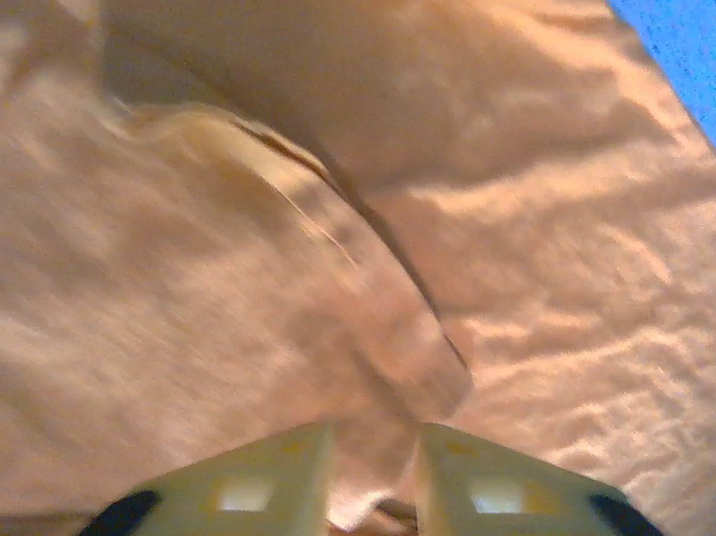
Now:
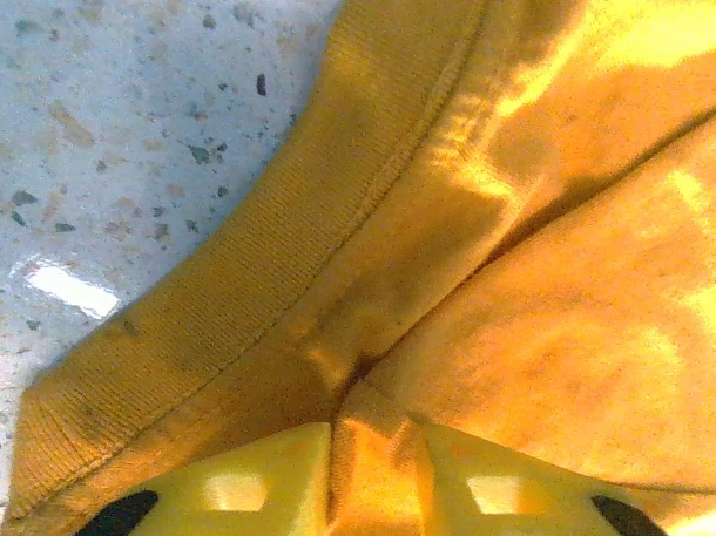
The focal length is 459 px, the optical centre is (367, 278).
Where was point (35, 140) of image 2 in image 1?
out of view
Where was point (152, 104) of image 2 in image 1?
out of view
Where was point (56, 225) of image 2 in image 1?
out of view
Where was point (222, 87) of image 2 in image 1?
out of view
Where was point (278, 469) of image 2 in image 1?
on the gripper
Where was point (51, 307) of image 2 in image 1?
out of view
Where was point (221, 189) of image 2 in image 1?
out of view
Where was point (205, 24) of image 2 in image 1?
out of view
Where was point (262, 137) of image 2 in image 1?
out of view
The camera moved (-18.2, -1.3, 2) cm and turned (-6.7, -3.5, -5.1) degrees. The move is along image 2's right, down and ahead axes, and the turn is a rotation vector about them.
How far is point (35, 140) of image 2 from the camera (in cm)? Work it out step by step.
Same point in image 1: out of view, so can't triangulate
Depth by eye ≈ 7.2 cm
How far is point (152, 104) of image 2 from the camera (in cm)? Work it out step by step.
Same point in image 1: out of view, so can't triangulate
Depth by eye ≈ 7.4 cm
